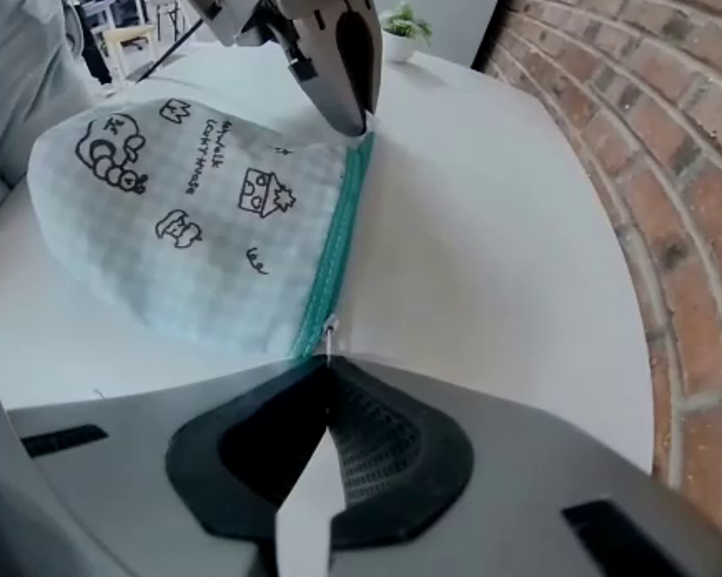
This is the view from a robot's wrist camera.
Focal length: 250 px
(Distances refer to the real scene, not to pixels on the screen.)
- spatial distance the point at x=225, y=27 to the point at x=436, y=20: 0.79 m
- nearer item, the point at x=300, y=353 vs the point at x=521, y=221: The point at x=300, y=353
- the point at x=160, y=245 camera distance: 0.09 m
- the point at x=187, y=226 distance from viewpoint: 0.10 m
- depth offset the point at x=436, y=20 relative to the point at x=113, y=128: 0.41 m
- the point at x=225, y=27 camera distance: 0.09 m
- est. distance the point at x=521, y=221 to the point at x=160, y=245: 0.25 m
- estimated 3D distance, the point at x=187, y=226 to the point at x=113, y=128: 0.06 m
